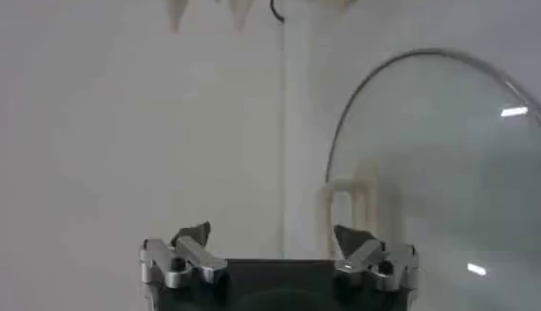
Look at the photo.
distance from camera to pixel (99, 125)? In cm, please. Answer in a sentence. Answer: Pixel (99, 125) sits 56.0 cm from the camera.
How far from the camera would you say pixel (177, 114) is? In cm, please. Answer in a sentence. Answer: The depth of pixel (177, 114) is 59.0 cm.
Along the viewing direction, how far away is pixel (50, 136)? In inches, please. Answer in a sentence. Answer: In this image, the depth of pixel (50, 136) is roughly 21.4 in.
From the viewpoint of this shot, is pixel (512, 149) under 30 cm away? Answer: yep
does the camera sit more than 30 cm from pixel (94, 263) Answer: yep
